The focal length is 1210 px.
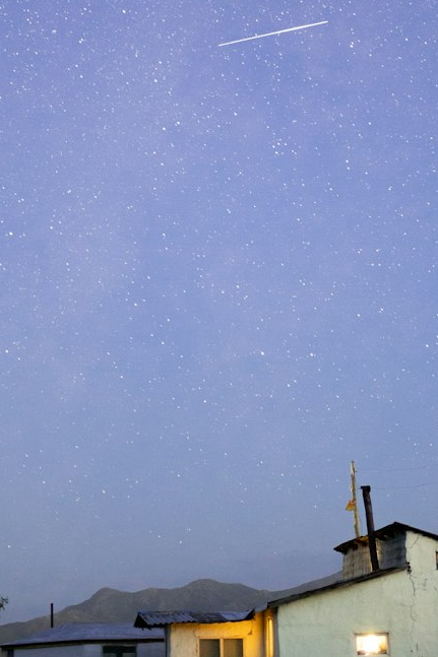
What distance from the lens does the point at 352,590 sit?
40.6 m

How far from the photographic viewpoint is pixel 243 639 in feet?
150

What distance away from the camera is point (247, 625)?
150ft

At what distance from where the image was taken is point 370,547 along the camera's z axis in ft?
145

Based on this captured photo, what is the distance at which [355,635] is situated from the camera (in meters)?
40.2
